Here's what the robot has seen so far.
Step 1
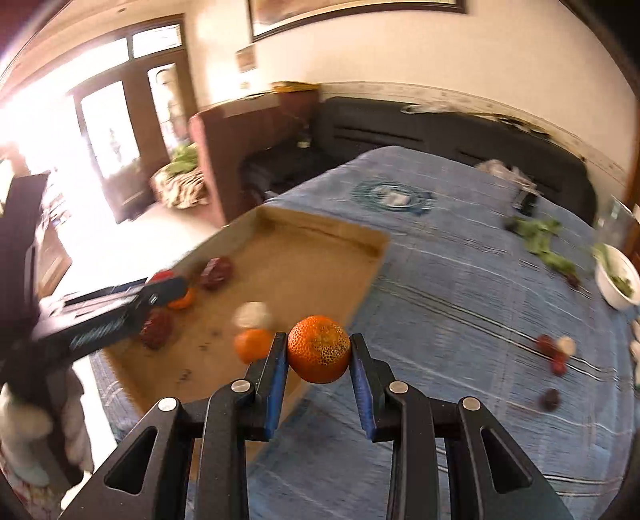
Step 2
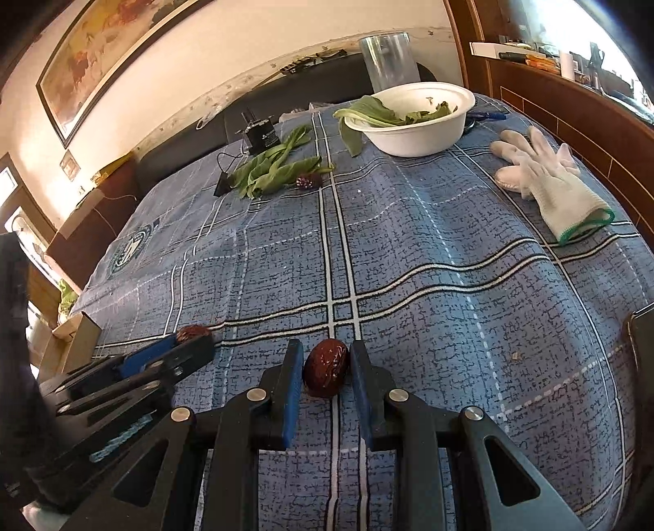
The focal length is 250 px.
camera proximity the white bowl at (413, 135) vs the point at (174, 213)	The white bowl at (413, 135).
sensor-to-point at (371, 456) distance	3.6 inches.
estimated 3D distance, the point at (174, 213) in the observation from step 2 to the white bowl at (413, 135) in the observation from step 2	15.0 inches.
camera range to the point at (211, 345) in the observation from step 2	5.8 inches.
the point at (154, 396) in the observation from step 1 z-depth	6.8 inches.
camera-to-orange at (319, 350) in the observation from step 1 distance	4.0 inches.
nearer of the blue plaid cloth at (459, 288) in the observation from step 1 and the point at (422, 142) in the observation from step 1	The blue plaid cloth at (459, 288) in the observation from step 1.
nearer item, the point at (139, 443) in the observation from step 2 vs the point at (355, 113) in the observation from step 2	The point at (139, 443) in the observation from step 2.
